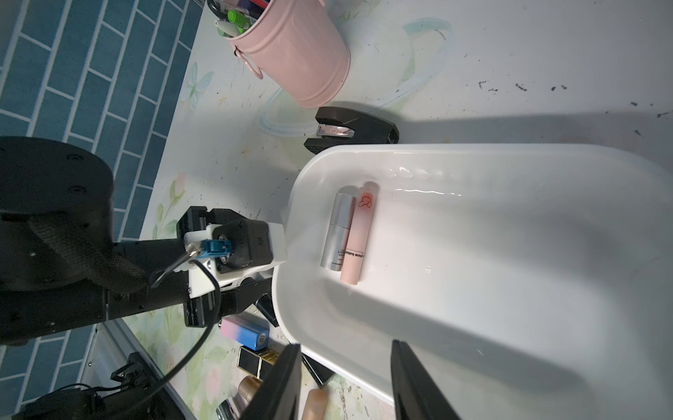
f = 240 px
end-effector offset to the black stapler = 0.6 centimetres right, 5.6 centimetres up and 20.6 centimetres forward
